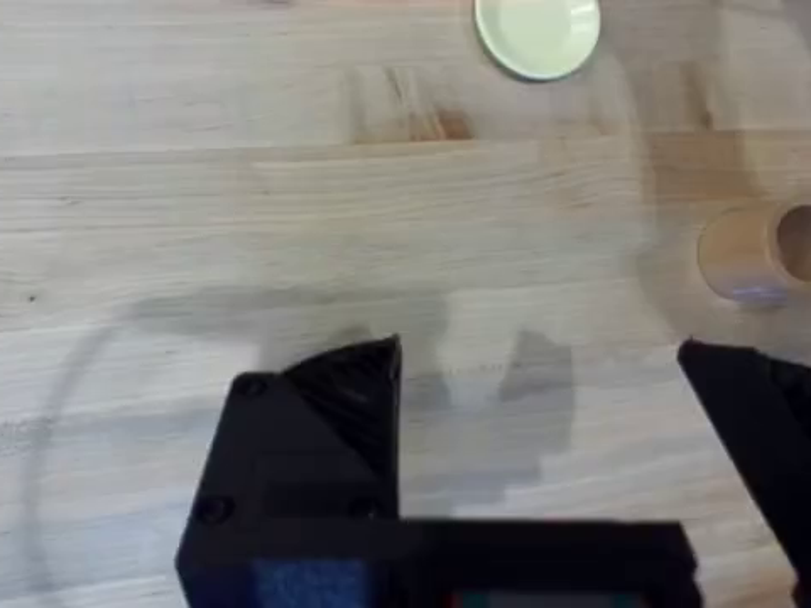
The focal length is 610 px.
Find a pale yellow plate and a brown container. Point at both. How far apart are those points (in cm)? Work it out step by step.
Pale yellow plate: pixel (539, 36), depth ≈ 37.9 cm
Brown container: pixel (776, 254), depth ≈ 34.5 cm
Offset across the image ≈ 18.6 cm
Depth offset = 37.9 − 34.5 = 3.4 cm
Total distance = √(offset across the image² + depth offset²) = √(18.6² + 3.4²) = 18.9 cm
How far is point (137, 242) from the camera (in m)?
0.334
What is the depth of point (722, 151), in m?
0.406
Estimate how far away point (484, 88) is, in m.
0.375
